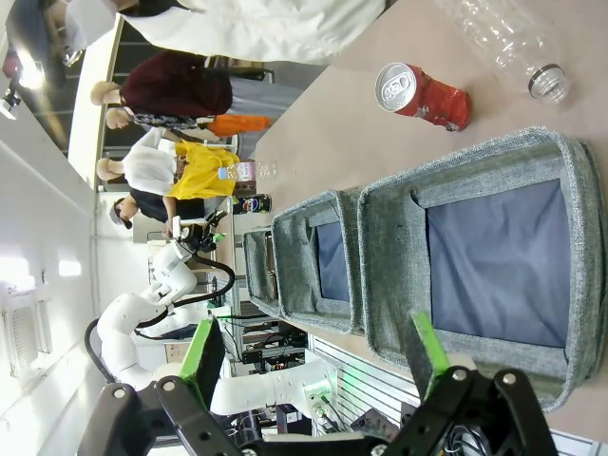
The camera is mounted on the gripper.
> what depth is the red can @ 423,92 at
Measure in mm.
Roughly 310 millimeters.
> What's the camera depth reading for the point at 175,112? Measure in mm.
Its depth is about 1950 millimeters.
> Could you estimate how far the point at 214,366 is from the camera? Measure in mm.
Estimated at 124 millimeters.
> Where along the depth axis is the point at 409,215, counting from the camera? Measure in mm.
The depth is 449 millimeters.
